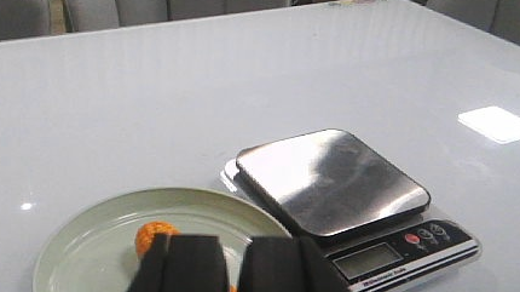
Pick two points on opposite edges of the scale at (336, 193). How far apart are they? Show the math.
Actual size ≈ 19.7 cm
Edge pixels: (271, 142), (432, 278)
Apparent size = √((432 - 271)² + (278 - 142)²) = 211 px
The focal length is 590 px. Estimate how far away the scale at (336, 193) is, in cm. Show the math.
Distance from the camera = focal length · actual size / apparent size = 590 · 19.7 / 211 = 55.1 cm
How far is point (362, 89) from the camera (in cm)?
80.1
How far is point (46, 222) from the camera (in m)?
0.523
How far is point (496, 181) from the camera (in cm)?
62.6
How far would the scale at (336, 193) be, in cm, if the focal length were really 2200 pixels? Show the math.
Distance from the camera = focal length · actual size / apparent size = 2200 · 19.7 / 211 = 205.4 cm
